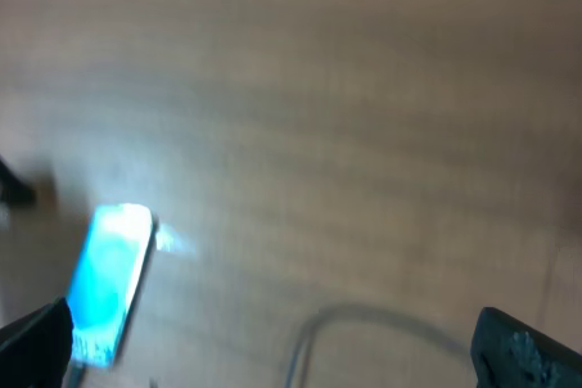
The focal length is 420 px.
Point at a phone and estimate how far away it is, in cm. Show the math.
Location: (121, 230)
Edges: (79, 362), (131, 205)
Apparent size = sqrt((131 - 79)^2 + (362 - 205)^2) = 165 px
Actual size: about 15.7 cm
Distance from the camera = focal length * actual size / apparent size = 420 * 15.7 / 165 = 40.0 cm
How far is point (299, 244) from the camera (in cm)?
39.6
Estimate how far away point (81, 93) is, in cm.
52.9
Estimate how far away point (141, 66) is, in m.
0.529
